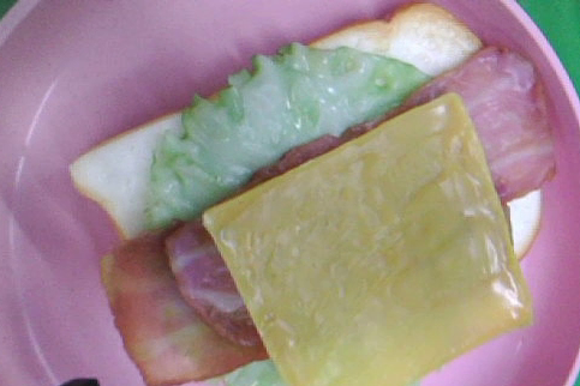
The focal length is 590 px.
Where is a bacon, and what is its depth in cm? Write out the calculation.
Location: (173, 348)
Edges: (128, 241), (212, 377)
Span in pixels = √((212 - 128)² + (377 - 241)²) = 160 px
Physical span ≈ 4.5 cm
Depth = focal length × physical span / span in pixels = 590 × 4.5 / 160 = 16.6 cm
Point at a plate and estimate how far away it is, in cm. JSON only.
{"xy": [69, 72], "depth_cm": 16.9}
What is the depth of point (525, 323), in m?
0.179
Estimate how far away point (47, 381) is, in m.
0.177
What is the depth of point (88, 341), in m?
0.188
